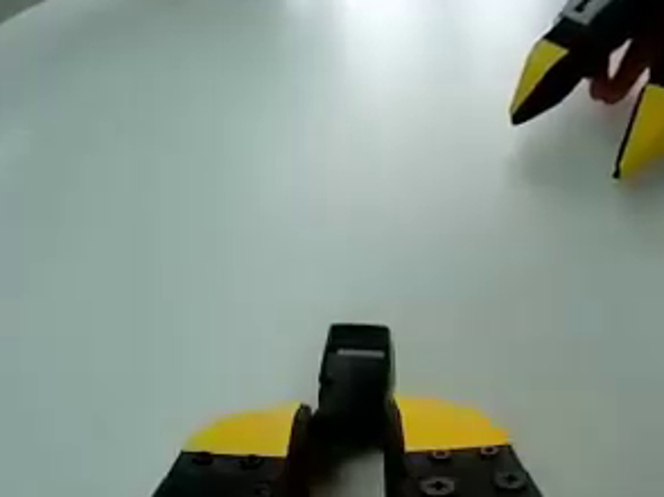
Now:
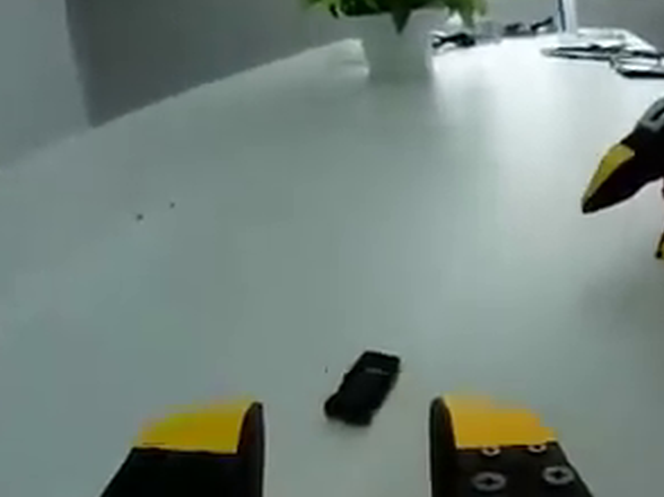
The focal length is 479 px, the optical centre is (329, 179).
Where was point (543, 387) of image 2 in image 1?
[554, 357]
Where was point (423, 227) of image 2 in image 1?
[313, 140]
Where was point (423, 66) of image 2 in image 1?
out of view
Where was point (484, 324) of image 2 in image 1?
[442, 273]
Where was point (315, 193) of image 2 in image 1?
[162, 112]
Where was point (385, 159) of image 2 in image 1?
[242, 60]
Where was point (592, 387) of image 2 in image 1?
[614, 345]
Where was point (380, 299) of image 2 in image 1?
[283, 254]
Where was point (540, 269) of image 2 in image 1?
[487, 184]
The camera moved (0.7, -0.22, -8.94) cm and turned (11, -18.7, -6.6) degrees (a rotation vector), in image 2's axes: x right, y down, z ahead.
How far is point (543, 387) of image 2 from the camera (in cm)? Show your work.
Same point in image 1: (554, 357)
Lens distortion: too large to triangulate
Depth ≈ 18.0 cm
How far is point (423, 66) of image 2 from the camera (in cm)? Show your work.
Same point in image 1: out of view, so can't triangulate
Depth ≈ 89.7 cm
